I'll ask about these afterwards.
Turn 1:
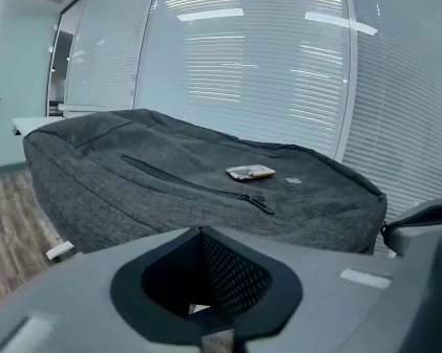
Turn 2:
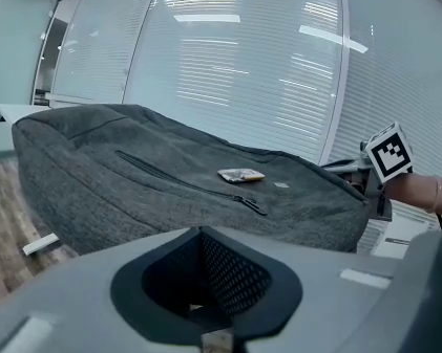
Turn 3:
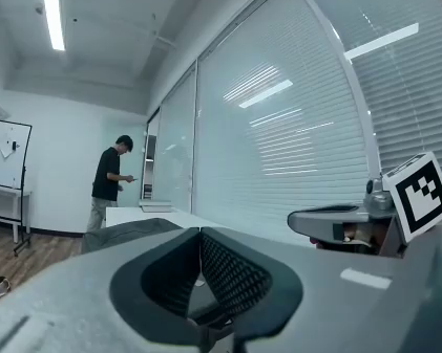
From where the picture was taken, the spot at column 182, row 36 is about 181.6 centimeters away.
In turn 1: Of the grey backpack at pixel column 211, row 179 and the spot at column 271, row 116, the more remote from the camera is the spot at column 271, row 116.
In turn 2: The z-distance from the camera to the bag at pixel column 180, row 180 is 18.3 centimeters.
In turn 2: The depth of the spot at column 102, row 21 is 66.6 centimeters.
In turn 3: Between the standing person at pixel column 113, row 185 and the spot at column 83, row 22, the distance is 279.3 centimeters.
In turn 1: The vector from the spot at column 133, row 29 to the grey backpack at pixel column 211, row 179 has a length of 121.9 centimeters.
